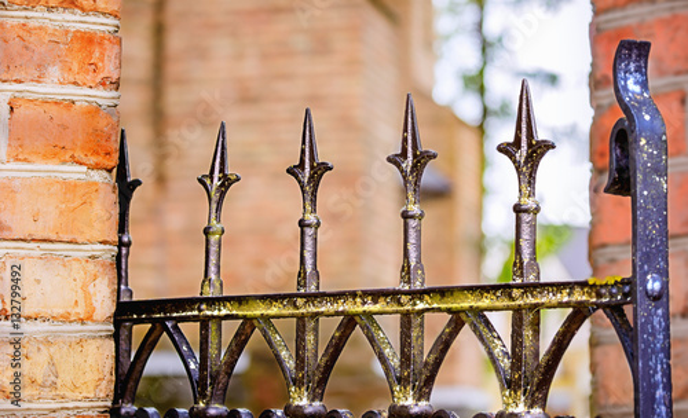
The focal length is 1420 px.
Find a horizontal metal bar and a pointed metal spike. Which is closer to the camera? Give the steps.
Horizontal metal bar: at (380, 300), depth ≈ 142.5 cm
Pointed metal spike: at (124, 184), depth ≈ 163.4 cm
Comparison: 142.5 < 163.4
Closer to the camera: horizontal metal bar
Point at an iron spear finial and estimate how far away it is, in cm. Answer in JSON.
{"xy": [215, 204], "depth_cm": 155.2}
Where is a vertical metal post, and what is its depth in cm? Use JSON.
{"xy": [524, 245], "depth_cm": 139.2}
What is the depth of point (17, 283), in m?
1.439
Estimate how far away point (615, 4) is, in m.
1.669
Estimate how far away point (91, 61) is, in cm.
149.1
